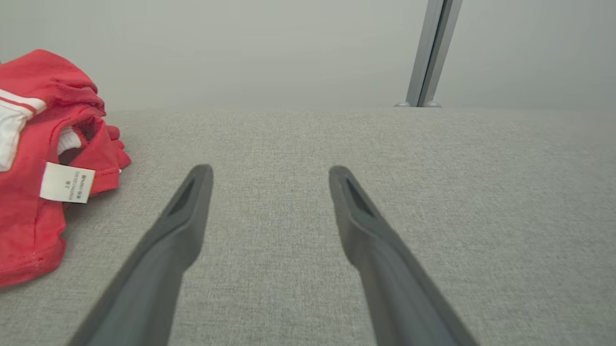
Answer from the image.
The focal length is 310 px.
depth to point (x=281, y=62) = 0.647 m
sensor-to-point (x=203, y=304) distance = 0.183 m
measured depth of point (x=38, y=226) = 0.195 m
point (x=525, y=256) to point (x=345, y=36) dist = 0.529 m
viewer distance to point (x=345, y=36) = 0.619 m
